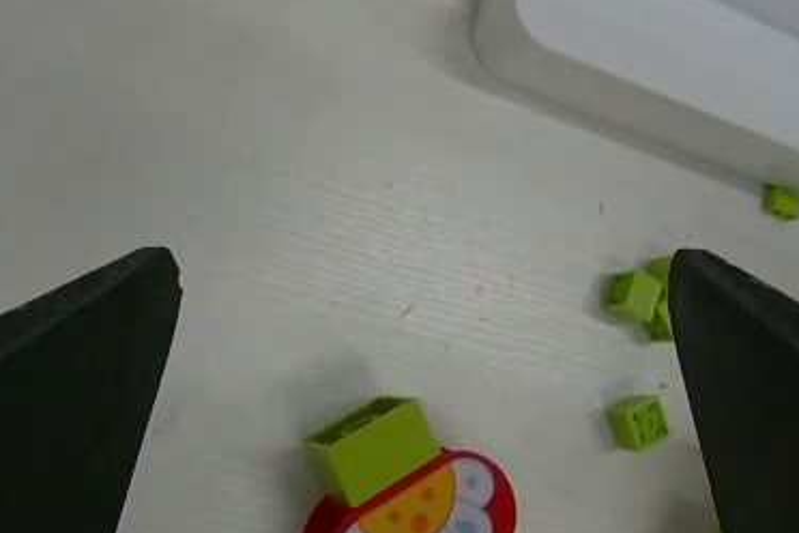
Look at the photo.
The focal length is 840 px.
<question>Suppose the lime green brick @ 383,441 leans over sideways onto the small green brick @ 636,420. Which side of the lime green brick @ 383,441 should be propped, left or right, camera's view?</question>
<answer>right</answer>
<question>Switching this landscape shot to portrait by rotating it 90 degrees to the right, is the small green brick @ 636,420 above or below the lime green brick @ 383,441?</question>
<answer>below</answer>
